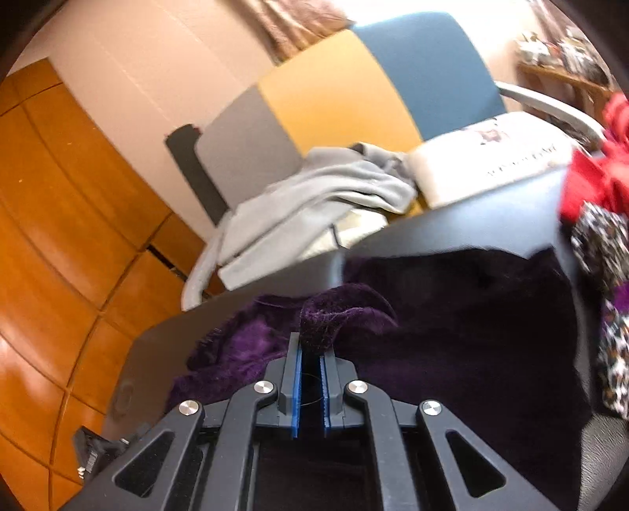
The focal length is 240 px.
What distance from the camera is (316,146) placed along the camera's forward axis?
2.363 ft

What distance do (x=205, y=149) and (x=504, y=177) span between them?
101.3 cm

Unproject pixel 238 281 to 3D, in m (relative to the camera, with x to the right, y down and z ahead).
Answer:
(-0.199, 0.020, 0.658)

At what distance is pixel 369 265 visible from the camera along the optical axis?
240 mm

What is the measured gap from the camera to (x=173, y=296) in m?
1.096

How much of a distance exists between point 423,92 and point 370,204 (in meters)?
0.443

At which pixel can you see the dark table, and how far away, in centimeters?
(452,228), 24.7 centimeters

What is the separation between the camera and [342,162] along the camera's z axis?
24.58 inches

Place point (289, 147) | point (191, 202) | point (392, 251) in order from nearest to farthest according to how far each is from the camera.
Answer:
point (392, 251) < point (289, 147) < point (191, 202)

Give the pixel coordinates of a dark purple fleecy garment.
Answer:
(452, 315)

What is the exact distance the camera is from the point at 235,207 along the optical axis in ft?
3.085

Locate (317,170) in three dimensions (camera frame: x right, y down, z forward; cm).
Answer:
(2.1, -29.6, 63.9)

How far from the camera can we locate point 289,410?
0.226ft

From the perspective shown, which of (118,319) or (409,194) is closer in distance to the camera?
(409,194)

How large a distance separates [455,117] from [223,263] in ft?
2.974

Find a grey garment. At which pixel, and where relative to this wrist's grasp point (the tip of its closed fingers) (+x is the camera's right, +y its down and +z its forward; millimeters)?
(315, 189), offset (12, -259, 476)

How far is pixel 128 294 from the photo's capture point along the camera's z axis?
35.16 inches

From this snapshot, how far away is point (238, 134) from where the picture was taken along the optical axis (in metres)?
0.755

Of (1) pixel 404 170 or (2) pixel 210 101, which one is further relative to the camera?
(2) pixel 210 101

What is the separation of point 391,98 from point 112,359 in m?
1.419
